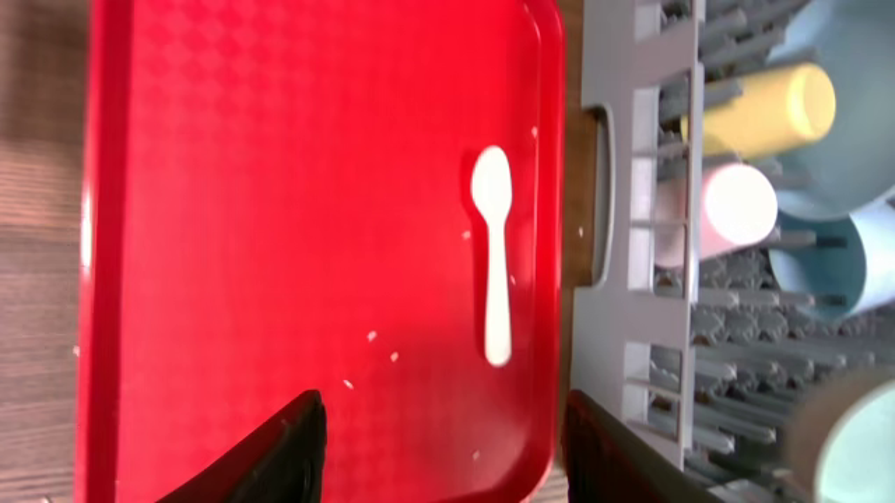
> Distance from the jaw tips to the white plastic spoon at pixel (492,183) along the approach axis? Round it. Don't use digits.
Twenty-five centimetres
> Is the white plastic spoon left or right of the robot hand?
Right
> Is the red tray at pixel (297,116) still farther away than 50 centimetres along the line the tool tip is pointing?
No
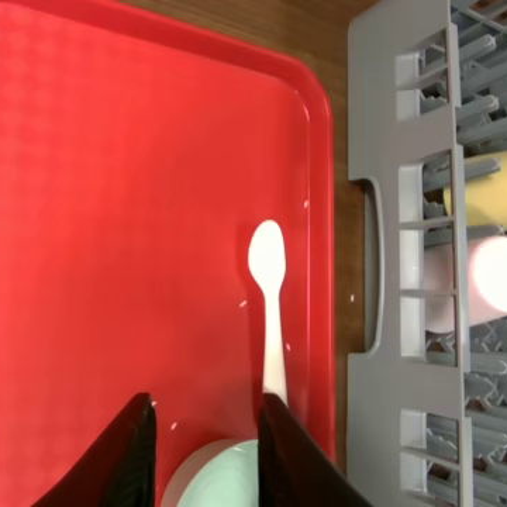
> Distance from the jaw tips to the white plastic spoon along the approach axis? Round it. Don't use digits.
Twenty-five centimetres
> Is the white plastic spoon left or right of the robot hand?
Right
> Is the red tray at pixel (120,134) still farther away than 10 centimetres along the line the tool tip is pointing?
Yes
